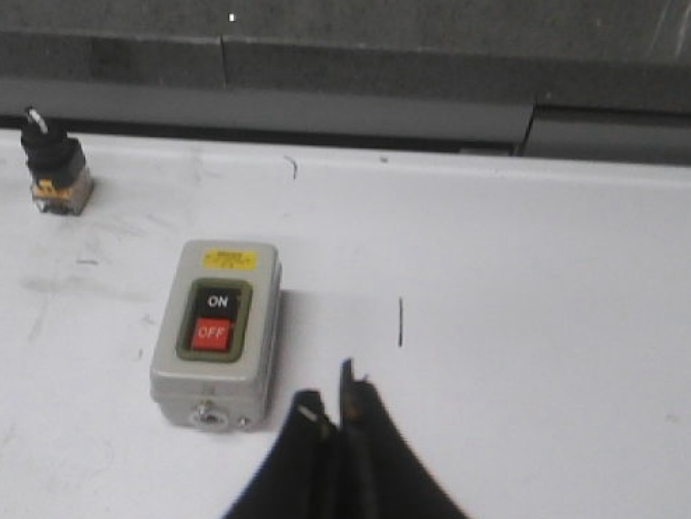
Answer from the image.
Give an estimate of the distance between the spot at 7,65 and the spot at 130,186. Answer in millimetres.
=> 118mm
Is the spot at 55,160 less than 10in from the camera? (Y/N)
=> N
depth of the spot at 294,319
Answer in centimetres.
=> 41.9cm
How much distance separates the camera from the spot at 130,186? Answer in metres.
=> 0.491m
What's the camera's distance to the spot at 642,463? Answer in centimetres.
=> 36.7cm
